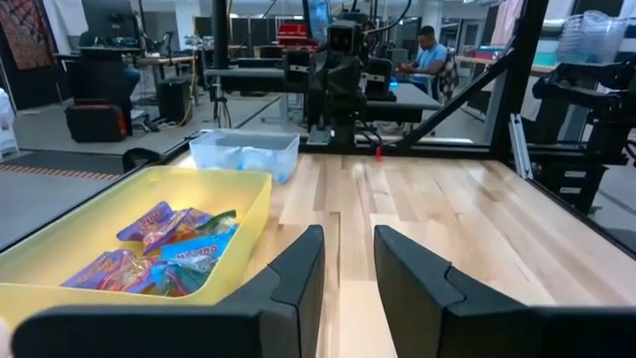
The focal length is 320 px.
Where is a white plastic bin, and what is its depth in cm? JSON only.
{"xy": [235, 149], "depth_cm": 58.0}
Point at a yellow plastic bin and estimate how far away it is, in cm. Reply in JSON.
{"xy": [56, 253], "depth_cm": 30.1}
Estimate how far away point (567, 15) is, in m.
2.160
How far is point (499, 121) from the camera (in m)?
0.705
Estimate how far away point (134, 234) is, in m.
0.380
